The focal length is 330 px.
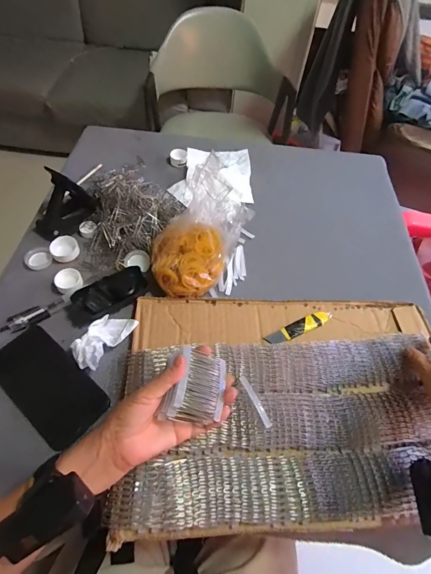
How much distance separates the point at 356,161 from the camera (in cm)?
73.4

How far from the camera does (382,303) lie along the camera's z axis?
539 millimetres

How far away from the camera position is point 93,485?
31.4 cm

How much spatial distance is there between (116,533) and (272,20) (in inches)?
68.46

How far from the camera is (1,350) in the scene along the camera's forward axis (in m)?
0.45

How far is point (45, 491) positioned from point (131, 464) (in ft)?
0.24

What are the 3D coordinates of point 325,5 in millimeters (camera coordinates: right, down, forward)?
(507, -1307, 1522)

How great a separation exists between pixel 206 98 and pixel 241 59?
0.27 meters

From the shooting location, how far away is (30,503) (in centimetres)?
27.5

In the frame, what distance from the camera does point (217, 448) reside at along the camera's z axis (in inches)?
15.70

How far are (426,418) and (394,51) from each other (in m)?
0.99

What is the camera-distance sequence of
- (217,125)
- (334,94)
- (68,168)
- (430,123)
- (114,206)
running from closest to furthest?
1. (114,206)
2. (68,168)
3. (430,123)
4. (334,94)
5. (217,125)

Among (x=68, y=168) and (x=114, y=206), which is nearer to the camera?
(x=114, y=206)

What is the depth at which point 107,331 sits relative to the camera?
0.48m

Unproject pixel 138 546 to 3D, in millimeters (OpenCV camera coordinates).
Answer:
(-113, 381, 499)

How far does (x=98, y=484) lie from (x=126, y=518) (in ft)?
0.23

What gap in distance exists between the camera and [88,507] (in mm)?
278

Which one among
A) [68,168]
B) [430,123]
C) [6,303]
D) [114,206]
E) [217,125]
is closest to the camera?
[6,303]

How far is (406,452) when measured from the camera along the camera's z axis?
0.41 metres

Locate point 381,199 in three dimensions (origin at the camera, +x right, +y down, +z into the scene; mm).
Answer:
(355, -188, 714)

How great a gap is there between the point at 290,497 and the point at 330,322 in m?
0.24

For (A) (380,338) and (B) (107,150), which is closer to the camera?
(A) (380,338)

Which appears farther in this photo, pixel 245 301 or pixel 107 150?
pixel 107 150
